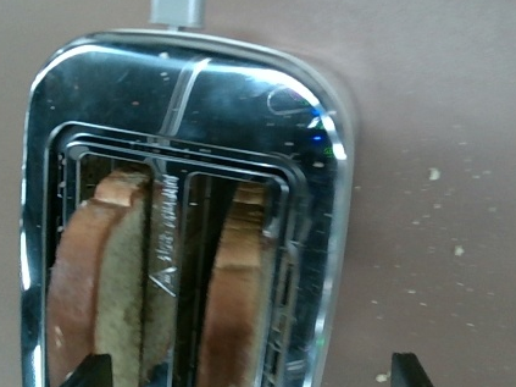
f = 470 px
1. Relative to the toaster at (210, 112), is the gripper positioned on the left or the right in this image?
A) left B) right
B
2. If the bread slice at (234, 319) were slid to the toaster at (210, 112), which way would it move in the image, down or up?
A) up B) down
A
